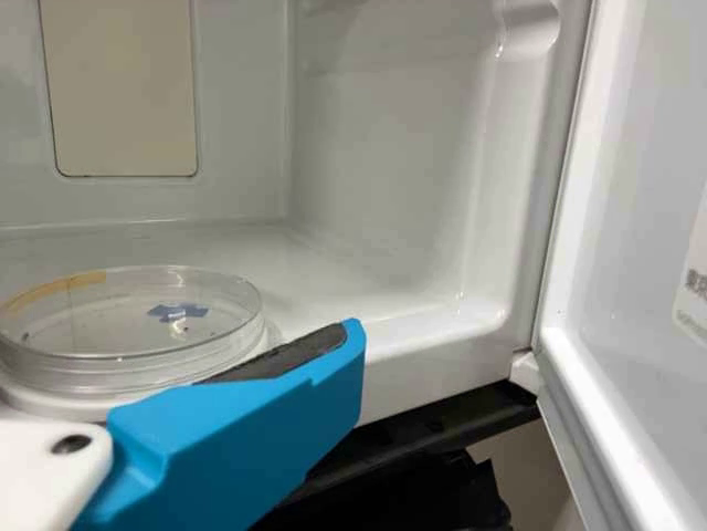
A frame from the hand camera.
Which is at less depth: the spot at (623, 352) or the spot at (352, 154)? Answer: The spot at (623, 352)
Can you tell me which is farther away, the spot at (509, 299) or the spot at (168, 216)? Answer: The spot at (168, 216)
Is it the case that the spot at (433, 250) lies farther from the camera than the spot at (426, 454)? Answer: Yes
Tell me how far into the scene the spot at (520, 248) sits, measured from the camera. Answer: Approximately 24.1 cm
